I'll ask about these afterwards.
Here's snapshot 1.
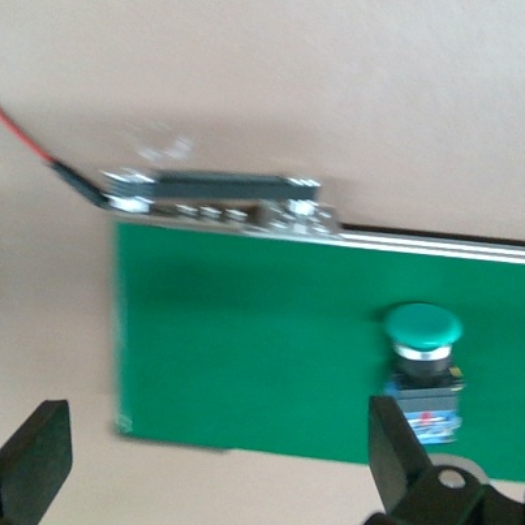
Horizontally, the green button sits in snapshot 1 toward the right.
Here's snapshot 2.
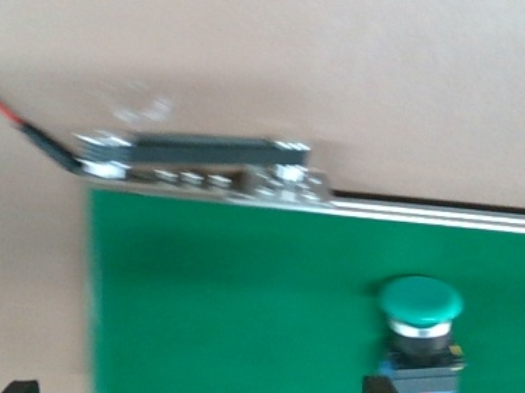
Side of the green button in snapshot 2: right.
